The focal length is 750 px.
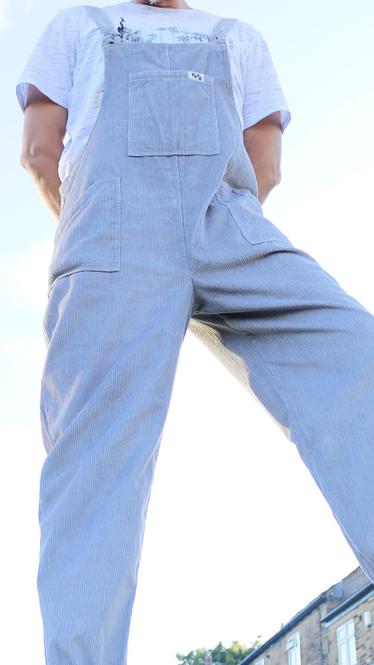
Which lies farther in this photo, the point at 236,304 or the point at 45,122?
the point at 45,122

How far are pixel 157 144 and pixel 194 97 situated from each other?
202 millimetres

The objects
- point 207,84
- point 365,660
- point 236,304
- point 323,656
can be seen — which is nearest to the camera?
point 236,304

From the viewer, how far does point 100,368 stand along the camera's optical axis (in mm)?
1642

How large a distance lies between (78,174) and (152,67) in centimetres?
39

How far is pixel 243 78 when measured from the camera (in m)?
2.25

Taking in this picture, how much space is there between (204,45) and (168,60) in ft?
0.44

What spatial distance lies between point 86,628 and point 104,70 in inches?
56.1

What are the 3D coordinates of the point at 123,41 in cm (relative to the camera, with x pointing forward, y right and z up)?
(210, -19, 84)

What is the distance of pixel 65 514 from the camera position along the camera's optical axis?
149cm

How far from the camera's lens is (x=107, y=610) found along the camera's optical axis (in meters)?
1.39

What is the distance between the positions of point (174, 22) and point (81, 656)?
1.76m

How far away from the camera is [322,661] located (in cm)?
2554

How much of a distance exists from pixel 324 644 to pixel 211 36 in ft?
86.2

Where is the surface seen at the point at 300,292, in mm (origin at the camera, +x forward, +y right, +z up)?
(1663, 255, 90)

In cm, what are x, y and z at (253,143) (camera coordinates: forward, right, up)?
(225, 20, 58)

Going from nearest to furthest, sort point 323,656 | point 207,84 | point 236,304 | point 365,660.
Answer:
point 236,304
point 207,84
point 365,660
point 323,656

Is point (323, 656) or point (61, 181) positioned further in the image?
point (323, 656)

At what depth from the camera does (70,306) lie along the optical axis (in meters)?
1.71

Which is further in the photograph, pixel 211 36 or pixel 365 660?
pixel 365 660

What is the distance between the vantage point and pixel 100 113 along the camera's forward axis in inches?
77.4

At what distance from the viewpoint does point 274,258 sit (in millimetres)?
1734

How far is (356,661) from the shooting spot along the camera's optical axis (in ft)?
73.2
